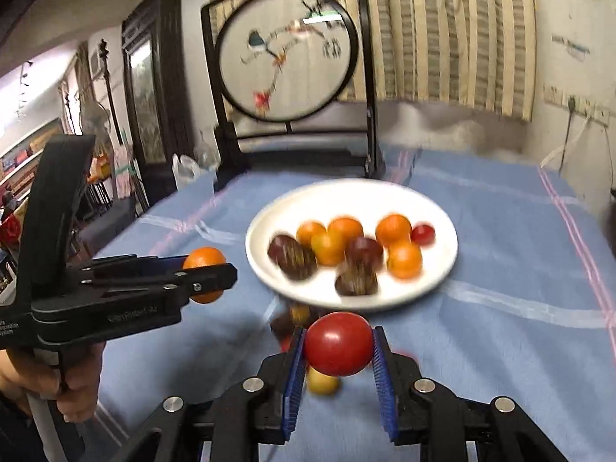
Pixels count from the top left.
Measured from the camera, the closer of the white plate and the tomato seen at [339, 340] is the tomato.
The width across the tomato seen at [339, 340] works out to 3 centimetres.
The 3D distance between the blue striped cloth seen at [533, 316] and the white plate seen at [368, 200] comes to 28 centimetres.
